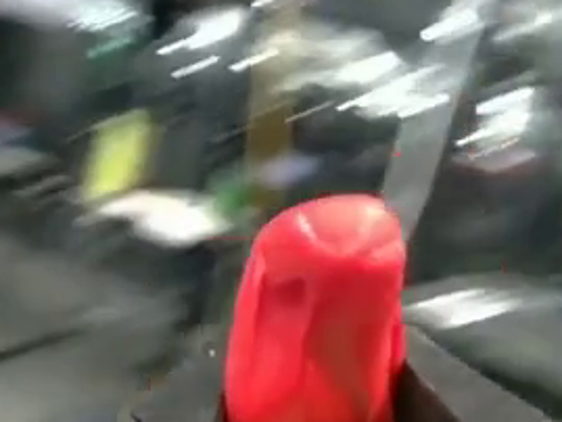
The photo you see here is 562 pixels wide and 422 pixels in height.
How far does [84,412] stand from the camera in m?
2.146

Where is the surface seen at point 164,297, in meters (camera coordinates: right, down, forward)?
(-0.507, 0.375, 2.896)

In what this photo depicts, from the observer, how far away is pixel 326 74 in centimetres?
313.9

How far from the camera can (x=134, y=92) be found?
10.727 ft

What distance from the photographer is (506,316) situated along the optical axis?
89.8 centimetres

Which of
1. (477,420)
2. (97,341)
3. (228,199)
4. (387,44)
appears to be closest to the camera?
(477,420)

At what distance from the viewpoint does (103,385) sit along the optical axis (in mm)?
2355

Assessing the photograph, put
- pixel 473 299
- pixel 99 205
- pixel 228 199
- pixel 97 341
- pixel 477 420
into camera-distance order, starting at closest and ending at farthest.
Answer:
pixel 477 420 → pixel 473 299 → pixel 99 205 → pixel 228 199 → pixel 97 341

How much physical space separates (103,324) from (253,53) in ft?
4.589

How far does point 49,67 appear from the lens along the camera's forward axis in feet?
10.867

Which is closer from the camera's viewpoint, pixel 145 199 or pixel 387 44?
pixel 145 199

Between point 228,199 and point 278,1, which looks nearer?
point 228,199

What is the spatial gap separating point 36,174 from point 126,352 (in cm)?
100.3

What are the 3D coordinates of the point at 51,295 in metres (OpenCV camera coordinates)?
(-1.040, 0.383, 3.005)

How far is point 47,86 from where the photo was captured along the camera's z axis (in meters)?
3.329

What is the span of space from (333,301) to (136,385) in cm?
249.6

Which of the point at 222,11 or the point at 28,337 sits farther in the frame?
the point at 222,11

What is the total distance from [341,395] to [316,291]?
0.013 meters

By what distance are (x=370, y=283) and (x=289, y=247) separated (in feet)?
0.033

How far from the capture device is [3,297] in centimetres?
282.0

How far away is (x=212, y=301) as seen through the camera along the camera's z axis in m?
2.135

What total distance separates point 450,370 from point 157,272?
9.288 feet

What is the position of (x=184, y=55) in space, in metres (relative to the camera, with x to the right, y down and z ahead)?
(-0.457, -0.732, 3.209)
